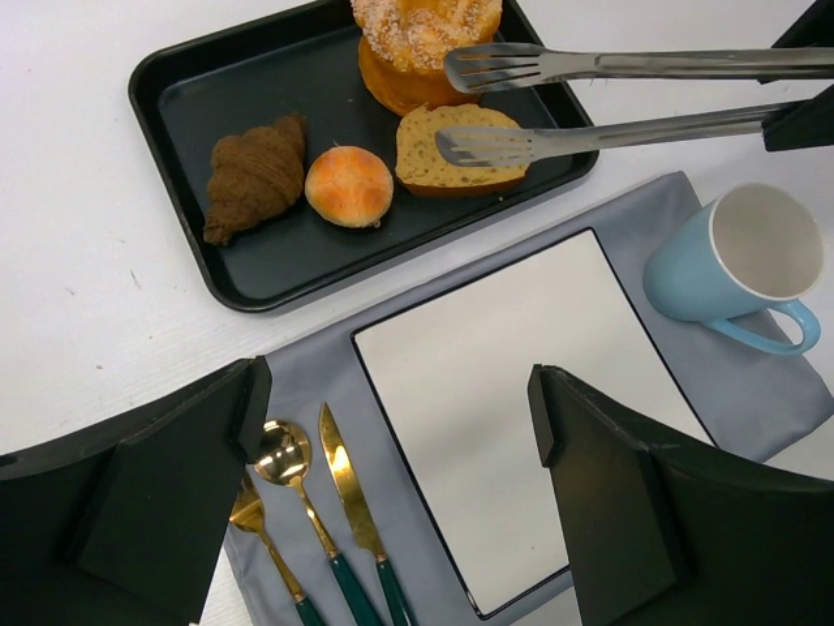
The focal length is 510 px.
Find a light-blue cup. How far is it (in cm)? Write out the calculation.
Location: (746, 254)
Opposite edges: (722, 332), (774, 188)
Size in pixels = sqrt((774 - 722)**2 + (332 - 188)**2) = 153 px
Actual size ~ 11.1 cm
Depth = focal length * actual size / size in pixels = 510 * 11.1 / 153 = 37.0 cm
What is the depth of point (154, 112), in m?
0.41
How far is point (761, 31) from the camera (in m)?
0.51
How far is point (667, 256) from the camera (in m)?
0.38
